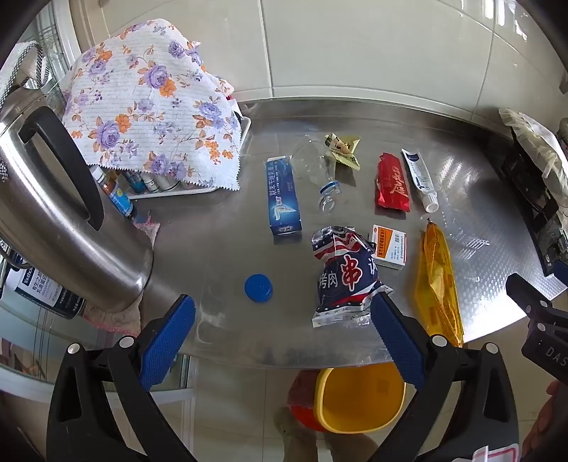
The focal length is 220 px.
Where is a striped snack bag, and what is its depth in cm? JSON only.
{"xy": [342, 277], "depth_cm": 20.5}
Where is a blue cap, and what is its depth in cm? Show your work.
Position in the image: (258, 288)
Opposite edges: (258, 273), (258, 302)
Size in the image = 302 - 273 = 29 px
True size ≈ 3.4 cm
Depth = focal length × true size / size in the image = 220 × 3.4 / 29 = 25.8 cm
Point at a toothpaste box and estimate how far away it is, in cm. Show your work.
Position in the image: (282, 197)
Opposite edges: (267, 199), (296, 196)
Size in the image = √((296 - 267)² + (199 - 196)²) = 29 px
True size ≈ 4.0 cm
Depth = focal length × true size / size in the image = 220 × 4.0 / 29 = 30.3 cm
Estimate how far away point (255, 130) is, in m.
0.461
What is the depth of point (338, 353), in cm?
20.7
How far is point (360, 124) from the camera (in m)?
0.449
